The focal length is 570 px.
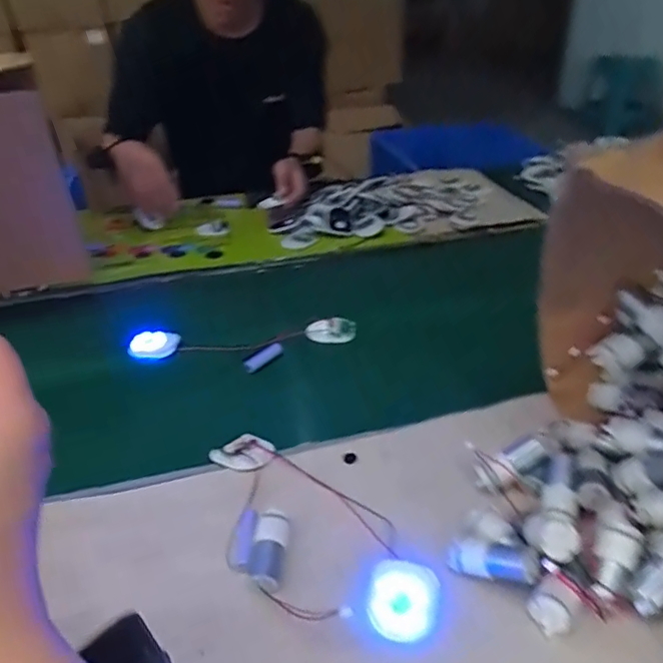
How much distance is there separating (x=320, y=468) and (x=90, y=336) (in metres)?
0.367

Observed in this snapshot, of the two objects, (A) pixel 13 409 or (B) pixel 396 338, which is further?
(B) pixel 396 338

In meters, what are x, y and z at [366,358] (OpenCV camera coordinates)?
(0.047, 0.036, 0.781)

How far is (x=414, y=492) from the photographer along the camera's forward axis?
0.540 meters

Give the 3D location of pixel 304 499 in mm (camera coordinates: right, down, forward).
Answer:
(-23, 143, 488)

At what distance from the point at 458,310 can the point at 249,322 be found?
0.352m

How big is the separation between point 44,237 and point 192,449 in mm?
381

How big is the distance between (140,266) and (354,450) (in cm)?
52.6

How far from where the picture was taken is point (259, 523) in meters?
0.455

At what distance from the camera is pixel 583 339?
544 mm

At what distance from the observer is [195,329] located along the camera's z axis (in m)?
0.934

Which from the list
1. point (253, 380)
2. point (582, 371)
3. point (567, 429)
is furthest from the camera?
point (253, 380)

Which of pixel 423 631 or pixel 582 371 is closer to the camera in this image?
pixel 423 631

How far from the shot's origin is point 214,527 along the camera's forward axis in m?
0.449

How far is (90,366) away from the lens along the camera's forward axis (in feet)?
2.270

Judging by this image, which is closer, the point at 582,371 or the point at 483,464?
the point at 483,464

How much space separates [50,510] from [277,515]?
197mm

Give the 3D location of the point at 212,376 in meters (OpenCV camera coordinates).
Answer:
(-0.147, 0.055, 0.712)

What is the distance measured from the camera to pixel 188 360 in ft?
2.303

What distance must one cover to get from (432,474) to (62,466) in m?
0.463

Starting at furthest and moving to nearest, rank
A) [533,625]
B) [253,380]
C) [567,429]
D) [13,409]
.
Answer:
1. [253,380]
2. [567,429]
3. [533,625]
4. [13,409]

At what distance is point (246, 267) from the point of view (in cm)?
89.9

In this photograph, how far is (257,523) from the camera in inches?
17.90
